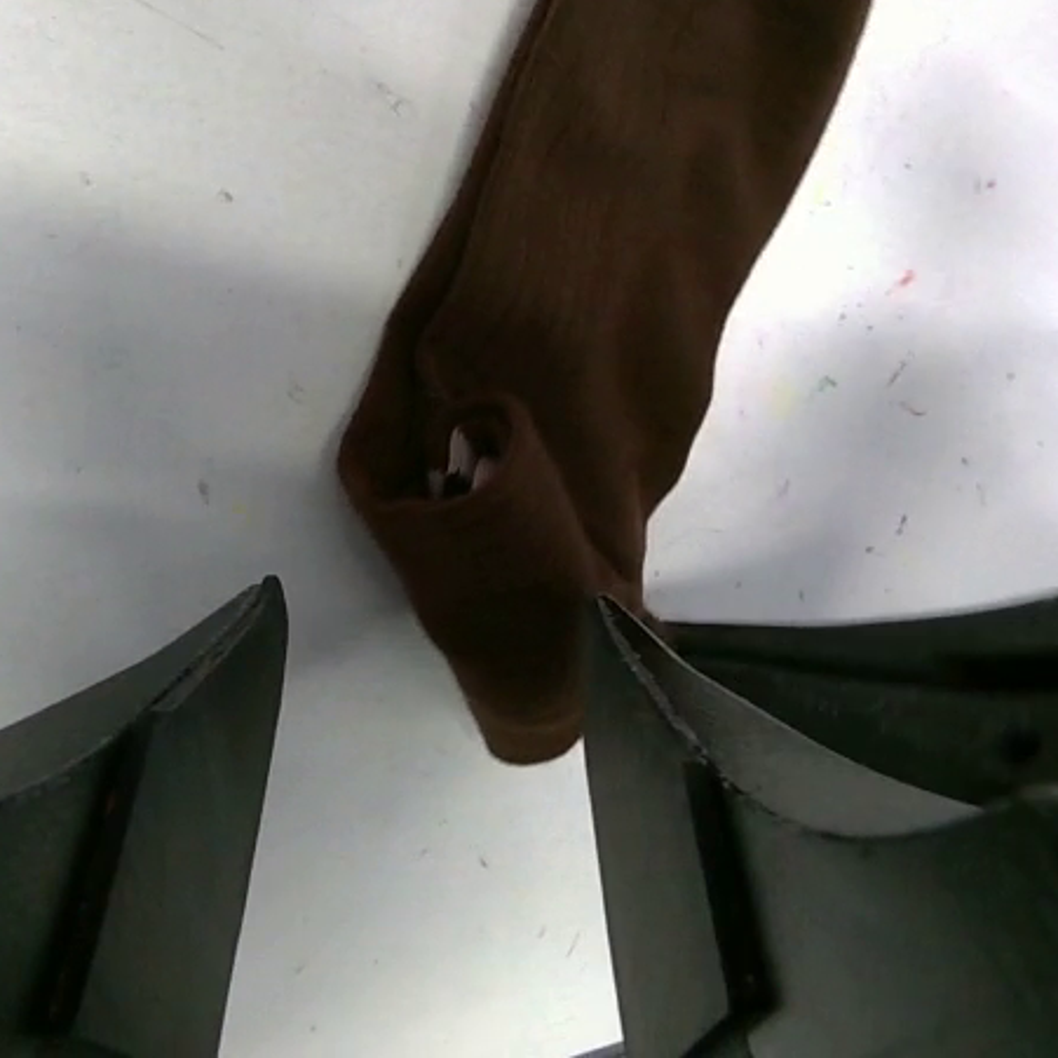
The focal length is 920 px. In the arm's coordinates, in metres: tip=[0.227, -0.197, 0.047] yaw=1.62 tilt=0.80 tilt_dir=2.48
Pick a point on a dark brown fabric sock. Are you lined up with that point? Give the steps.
Dark brown fabric sock: at (683, 59)
Spot straight below the gripper: (324, 537)
Gap right in the image ≈ 0.079 m
Gap up in the image ≈ 0.092 m
Image right, in the arm's axes = (cos(yaw), sin(yaw)) = (cos(1.62), sin(1.62)) = (-0.049, 0.999)
Image up, in the arm's axes = (-sin(yaw), cos(yaw)) = (-0.999, -0.049)
Move = gap right · image right + gap up · image up = 0.079 · (-0.049, 0.999) + 0.092 · (-0.999, -0.049) = (-0.096, 0.074) m
New position = tip + move = (0.227, -0.197) + (-0.096, 0.074) = (0.131, -0.123) m
Length of the move = √((-0.096)² + 0.074²) = 0.121 m
Lined up (within 0.02 m)? 0.121 ≥ 0.02, so no
